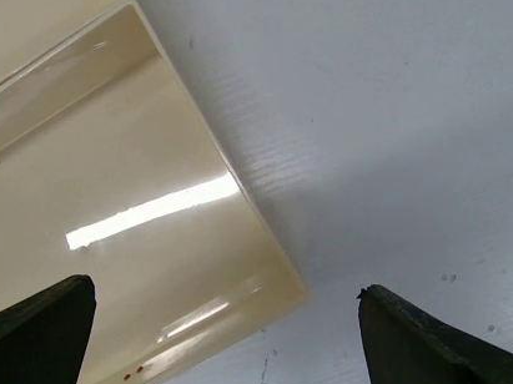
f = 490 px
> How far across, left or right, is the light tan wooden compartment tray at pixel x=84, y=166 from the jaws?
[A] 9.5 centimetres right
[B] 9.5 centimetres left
B
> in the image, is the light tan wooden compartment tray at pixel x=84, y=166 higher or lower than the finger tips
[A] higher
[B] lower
A
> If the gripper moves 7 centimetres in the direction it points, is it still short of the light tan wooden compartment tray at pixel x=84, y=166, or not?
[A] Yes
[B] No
A
